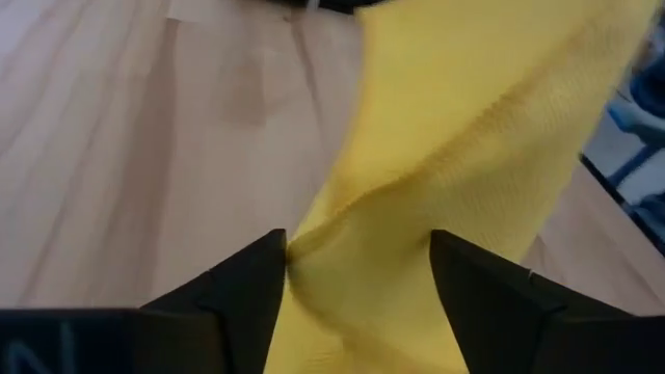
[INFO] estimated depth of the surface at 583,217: 33.6 centimetres.
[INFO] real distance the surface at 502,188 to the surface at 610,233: 31.2 centimetres.
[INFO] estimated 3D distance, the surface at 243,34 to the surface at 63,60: 17.0 centimetres.
